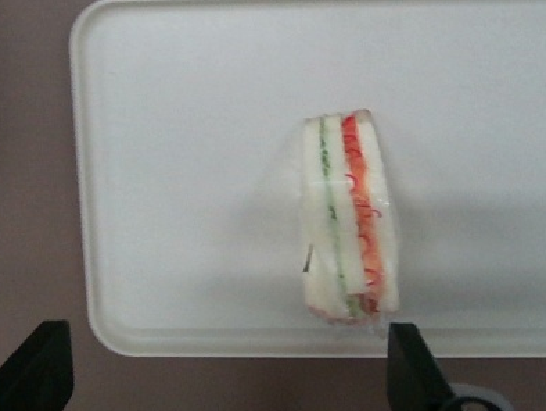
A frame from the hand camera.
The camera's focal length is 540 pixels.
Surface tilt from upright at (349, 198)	66°
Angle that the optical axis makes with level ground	77°
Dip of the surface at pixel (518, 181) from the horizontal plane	0°
